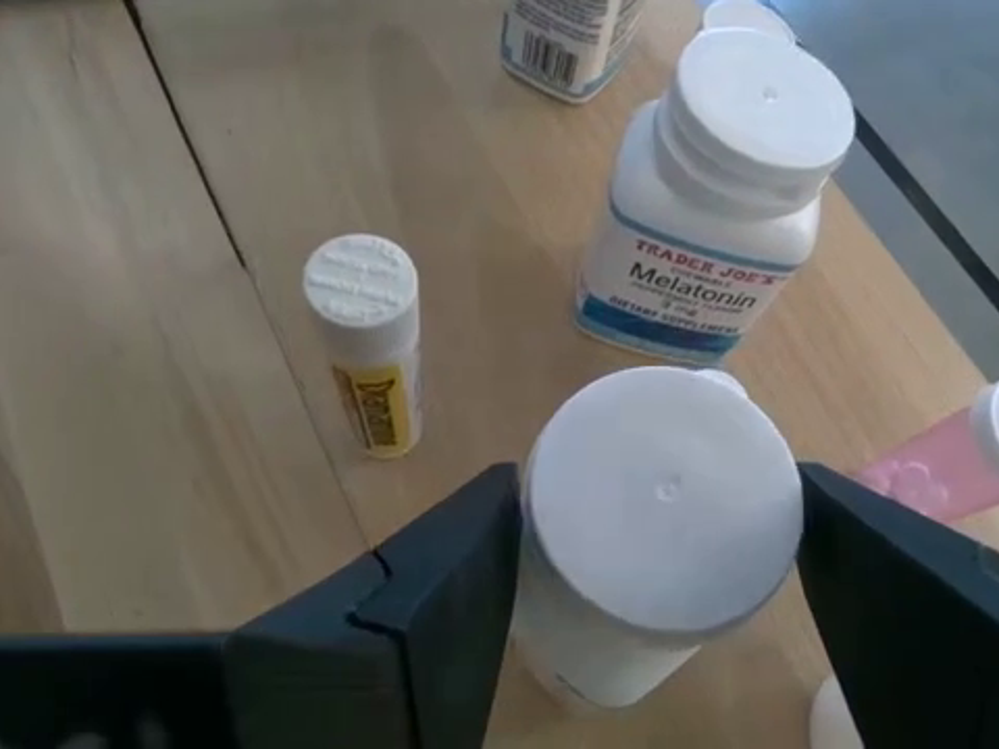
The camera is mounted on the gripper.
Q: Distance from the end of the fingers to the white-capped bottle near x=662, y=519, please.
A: 20 mm
